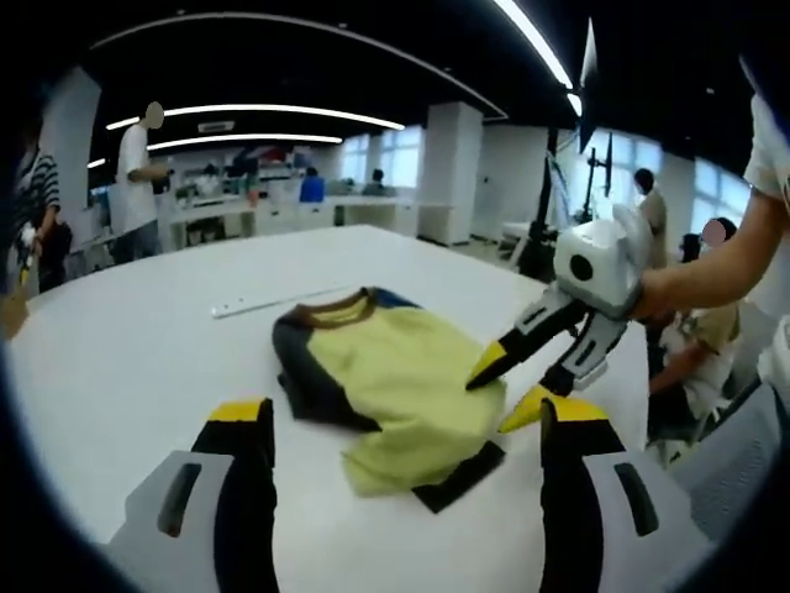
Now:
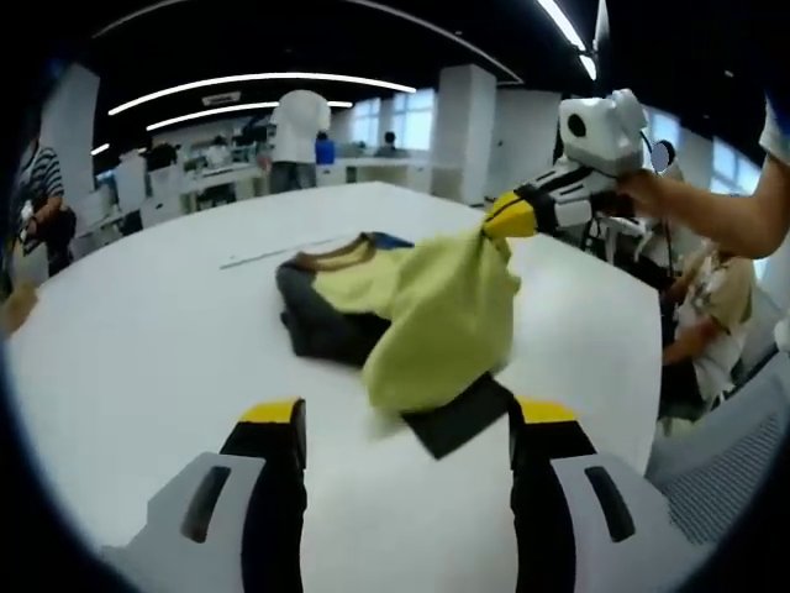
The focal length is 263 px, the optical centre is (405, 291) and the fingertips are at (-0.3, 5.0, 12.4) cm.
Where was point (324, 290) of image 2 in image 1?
[321, 351]
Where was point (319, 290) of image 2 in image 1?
[316, 351]
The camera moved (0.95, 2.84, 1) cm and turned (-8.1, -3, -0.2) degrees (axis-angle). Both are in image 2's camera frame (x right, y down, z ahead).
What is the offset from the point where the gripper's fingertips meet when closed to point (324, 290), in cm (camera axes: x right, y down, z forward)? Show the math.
In image 1: (321, 351)
Lens distortion: too large to triangulate
Depth by eye ~ 30.8 cm
Right of the camera ~ -9.9 cm
Down from the camera ~ -0.1 cm
Offset = (right, down, depth) - fingertips = (-9.9, -0.1, 30.8) - (-0.3, 5.0, 12.4) = (-9.6, -5.1, 18.4) cm
If I closed now, would that point be between the fingertips? no
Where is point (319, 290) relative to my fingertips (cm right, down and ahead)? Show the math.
In image 1: (316, 351)
Lens distortion: too large to triangulate
Depth by eye ~ 30.7 cm
Right of the camera ~ -10.5 cm
Down from the camera ~ -0.1 cm
Offset = (right, down, depth) - fingertips = (-10.5, -0.1, 30.7) - (-0.3, 5.0, 12.4) = (-10.2, -5.1, 18.3) cm
If I closed now, would that point be between the fingertips? no
